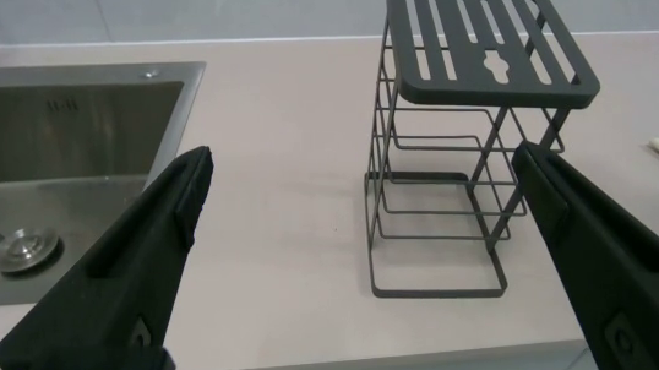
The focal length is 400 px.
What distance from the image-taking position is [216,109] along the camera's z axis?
0.544 metres

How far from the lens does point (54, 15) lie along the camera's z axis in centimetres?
65.5

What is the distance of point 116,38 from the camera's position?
0.687m

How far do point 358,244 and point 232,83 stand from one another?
0.341 meters

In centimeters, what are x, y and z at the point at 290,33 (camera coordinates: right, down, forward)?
(-6.8, -26.7, 70.3)

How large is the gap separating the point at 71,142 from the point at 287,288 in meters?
0.492

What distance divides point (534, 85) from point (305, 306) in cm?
23.8

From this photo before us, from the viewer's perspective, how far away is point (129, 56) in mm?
657

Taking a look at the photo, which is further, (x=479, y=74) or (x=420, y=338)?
(x=420, y=338)

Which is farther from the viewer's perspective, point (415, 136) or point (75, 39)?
point (75, 39)

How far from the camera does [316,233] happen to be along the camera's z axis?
0.392 meters

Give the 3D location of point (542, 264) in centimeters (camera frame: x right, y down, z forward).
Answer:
(19.6, 7.3, 36.4)

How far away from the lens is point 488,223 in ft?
1.305

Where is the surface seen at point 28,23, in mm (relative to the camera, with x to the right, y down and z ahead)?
(-497, -267, 662)

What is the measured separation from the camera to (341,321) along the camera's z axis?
1.073ft

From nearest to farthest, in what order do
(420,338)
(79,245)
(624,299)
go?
(624,299), (420,338), (79,245)

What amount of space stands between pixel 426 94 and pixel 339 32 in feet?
1.793

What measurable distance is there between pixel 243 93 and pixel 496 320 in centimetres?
43.4

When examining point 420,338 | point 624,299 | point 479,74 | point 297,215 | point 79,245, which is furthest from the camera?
point 79,245

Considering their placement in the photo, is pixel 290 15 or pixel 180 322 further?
pixel 290 15

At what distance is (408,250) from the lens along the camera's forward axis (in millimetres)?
374

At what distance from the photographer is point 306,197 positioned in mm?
426

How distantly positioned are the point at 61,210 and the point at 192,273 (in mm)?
400
